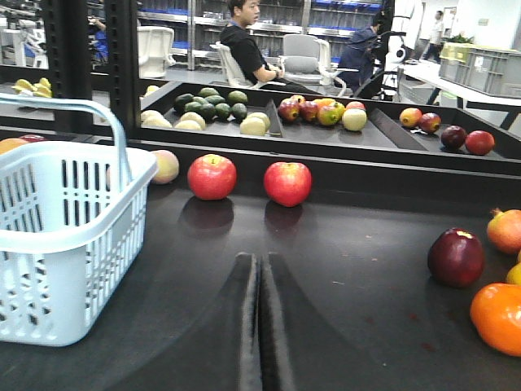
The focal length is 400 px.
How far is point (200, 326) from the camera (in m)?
0.078
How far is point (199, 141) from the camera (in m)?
1.024
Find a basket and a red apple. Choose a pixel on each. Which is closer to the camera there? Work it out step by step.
Basket: at (73, 197), depth: about 63.2 cm
Red apple: at (212, 173), depth: about 79.1 cm
Comparison: 63.2 < 79.1
Answer: basket
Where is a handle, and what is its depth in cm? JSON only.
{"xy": [80, 105], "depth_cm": 43.9}
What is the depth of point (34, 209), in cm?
60.4
